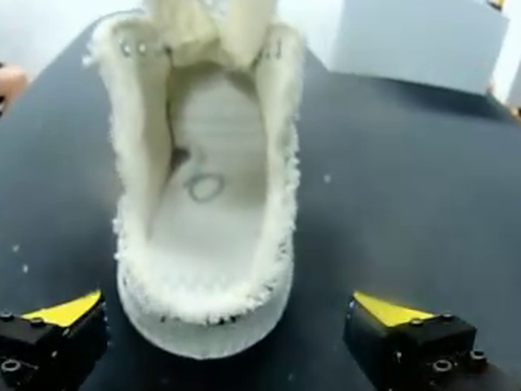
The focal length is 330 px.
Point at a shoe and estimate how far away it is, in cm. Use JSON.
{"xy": [201, 163], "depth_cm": 19.7}
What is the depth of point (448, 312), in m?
0.14
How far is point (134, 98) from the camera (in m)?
0.15
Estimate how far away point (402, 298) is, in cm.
14.4
